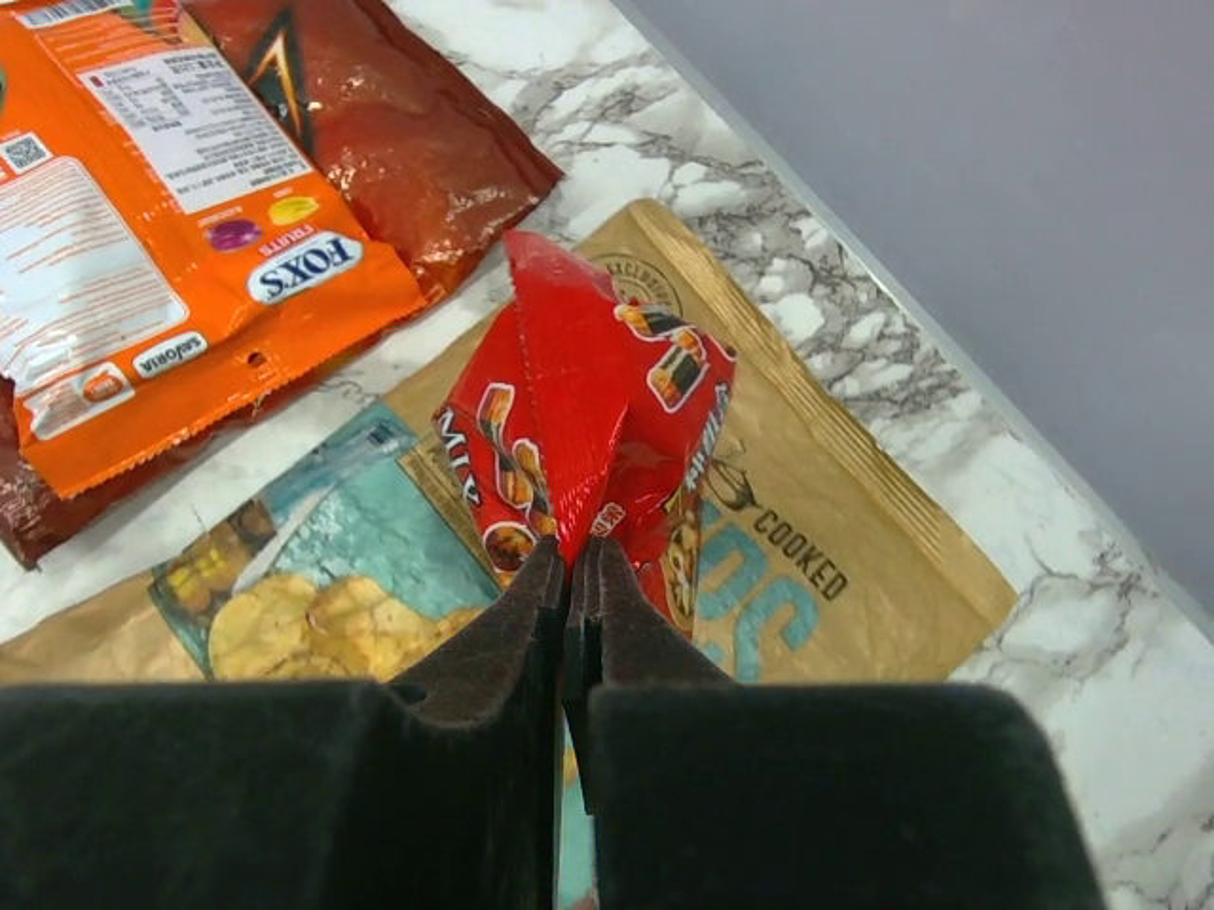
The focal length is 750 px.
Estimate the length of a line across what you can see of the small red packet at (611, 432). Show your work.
Actual span ≈ 5.5 cm
Opposite edges: (453, 392), (708, 457)
Span in pixels = √((708 − 453)² + (457 − 392)²) = 263 px
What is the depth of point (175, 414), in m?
0.242
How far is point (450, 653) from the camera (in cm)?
8.8
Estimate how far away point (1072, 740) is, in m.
0.286
